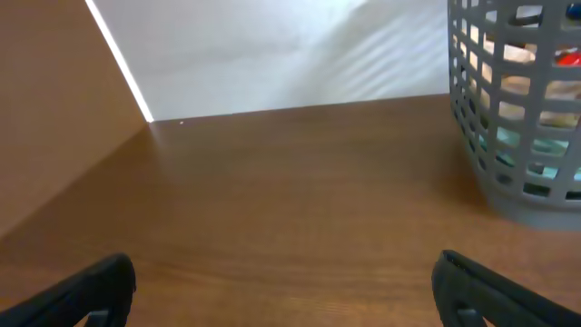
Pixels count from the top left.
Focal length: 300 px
The camera is separated from point <132, 203> by 44.8cm.
The image puts point <188, 64> at a depth of 63.3cm.
The camera sees point <61, 132> at a depth of 53.7cm.
The camera is separated from point <77, 277> by 7.3cm.
The camera sees point <144, 293> at a depth of 30.2cm.
Point <447, 280> sits 9.0cm from the camera.
The range from the camera to point <320, 174> is 41.4cm.
The 3D distance between point <320, 174> and point <447, 280> comes to 32.5cm.
